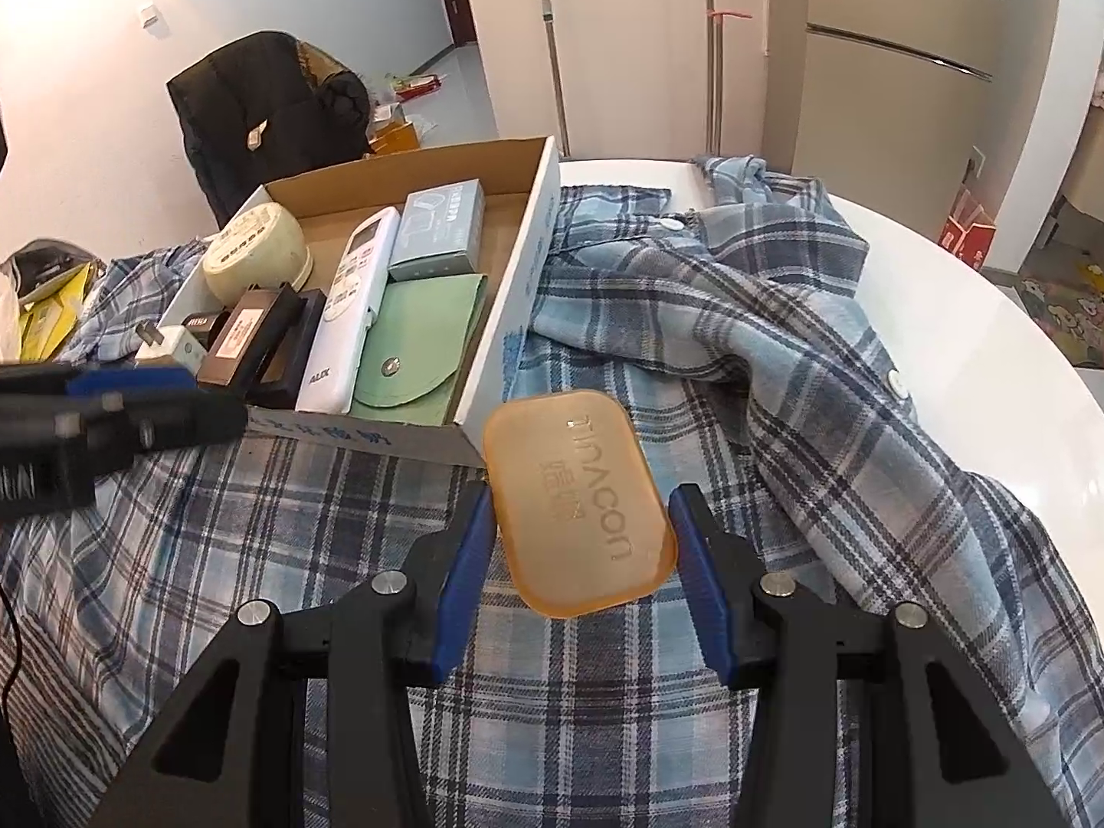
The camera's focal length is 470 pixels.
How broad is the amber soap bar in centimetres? 4.0 cm
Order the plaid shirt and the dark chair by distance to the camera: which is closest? The plaid shirt
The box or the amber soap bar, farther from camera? The box
